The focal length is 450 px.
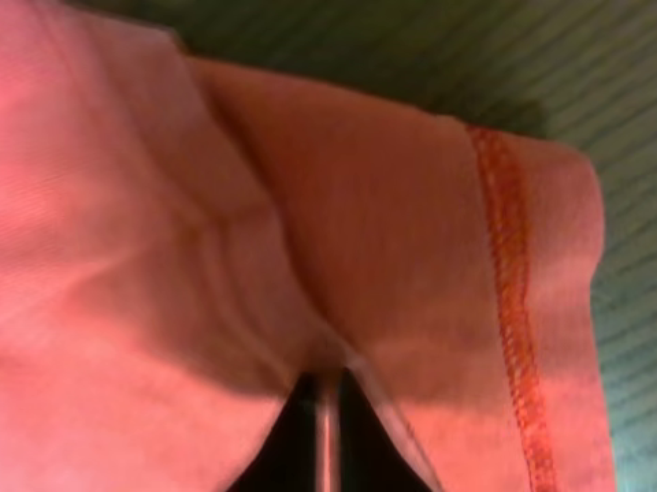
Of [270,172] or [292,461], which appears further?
[270,172]

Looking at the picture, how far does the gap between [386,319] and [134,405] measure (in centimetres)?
6.3

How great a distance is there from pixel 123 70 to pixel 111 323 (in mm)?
54

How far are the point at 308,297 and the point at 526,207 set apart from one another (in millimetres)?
46

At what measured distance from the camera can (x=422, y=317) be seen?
9.1 centimetres

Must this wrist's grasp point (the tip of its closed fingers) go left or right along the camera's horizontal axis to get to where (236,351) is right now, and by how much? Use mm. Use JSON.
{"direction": "left", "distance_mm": 19}

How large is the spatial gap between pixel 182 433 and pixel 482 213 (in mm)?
84

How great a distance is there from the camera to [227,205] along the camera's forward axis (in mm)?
91

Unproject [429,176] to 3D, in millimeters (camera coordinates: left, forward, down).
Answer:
(-19, 86, -13)

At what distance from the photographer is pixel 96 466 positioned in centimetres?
11.1

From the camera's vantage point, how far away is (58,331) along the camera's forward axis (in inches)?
3.91

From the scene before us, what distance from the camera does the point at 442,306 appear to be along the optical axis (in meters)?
0.09

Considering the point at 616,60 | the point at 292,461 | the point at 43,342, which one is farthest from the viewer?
the point at 43,342

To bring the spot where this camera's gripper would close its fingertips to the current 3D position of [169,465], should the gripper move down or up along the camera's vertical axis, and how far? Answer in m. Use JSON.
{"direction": "down", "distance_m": 0.020}

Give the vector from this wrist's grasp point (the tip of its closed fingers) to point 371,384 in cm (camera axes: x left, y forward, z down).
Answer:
(-1.1, 0.1, -0.5)

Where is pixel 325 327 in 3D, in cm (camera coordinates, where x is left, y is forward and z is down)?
(0.1, 9.4, 1.7)

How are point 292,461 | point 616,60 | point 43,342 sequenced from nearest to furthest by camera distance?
point 292,461 → point 616,60 → point 43,342

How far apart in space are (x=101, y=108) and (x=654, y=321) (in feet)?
0.40

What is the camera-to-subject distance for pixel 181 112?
0.09m

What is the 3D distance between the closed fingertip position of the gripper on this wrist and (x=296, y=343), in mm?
15

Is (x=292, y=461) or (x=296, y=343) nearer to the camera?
(x=292, y=461)

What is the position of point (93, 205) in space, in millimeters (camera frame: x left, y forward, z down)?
(49, 92, -8)

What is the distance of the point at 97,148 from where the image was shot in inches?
3.53

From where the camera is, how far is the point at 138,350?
0.10 metres

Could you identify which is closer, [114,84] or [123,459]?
[114,84]

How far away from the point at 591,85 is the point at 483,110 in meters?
0.02

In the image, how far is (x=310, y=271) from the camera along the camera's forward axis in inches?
3.63
